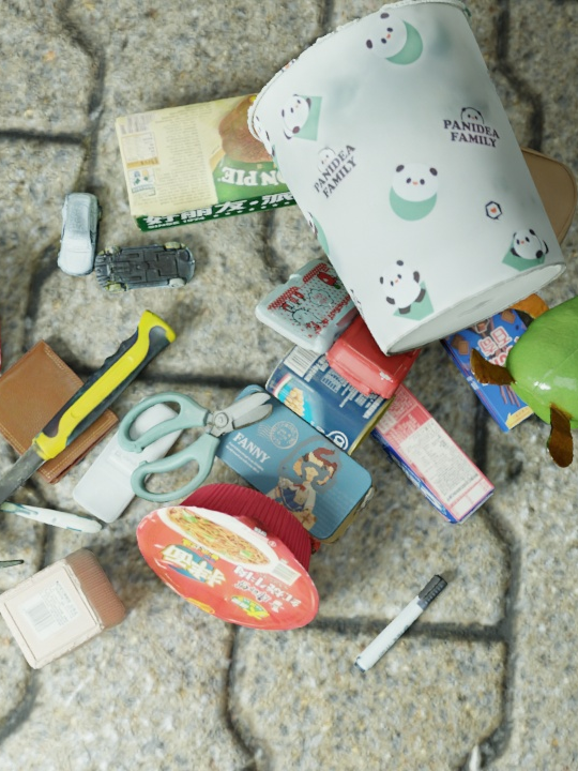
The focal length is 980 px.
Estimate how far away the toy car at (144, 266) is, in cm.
105.2
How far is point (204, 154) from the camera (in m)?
1.028
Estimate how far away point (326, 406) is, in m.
0.940
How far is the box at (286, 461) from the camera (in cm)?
101.1
